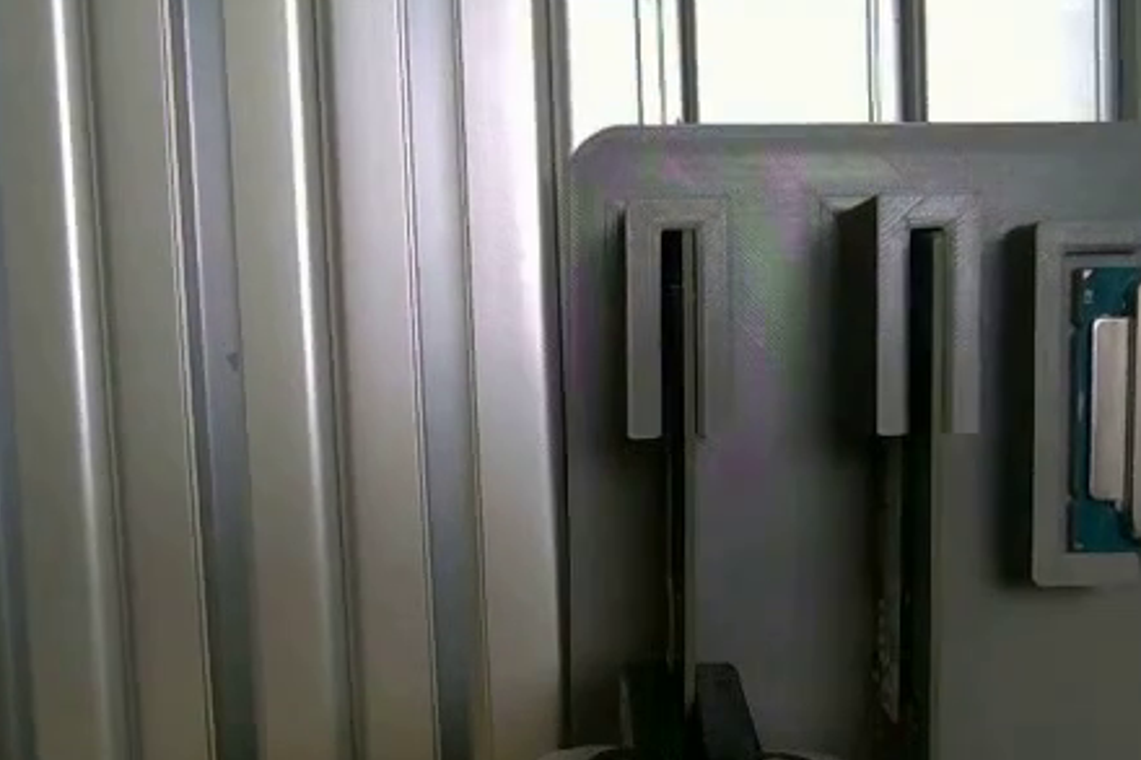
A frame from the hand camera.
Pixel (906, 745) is two centimetres above the table.
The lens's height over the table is eighteen centimetres.
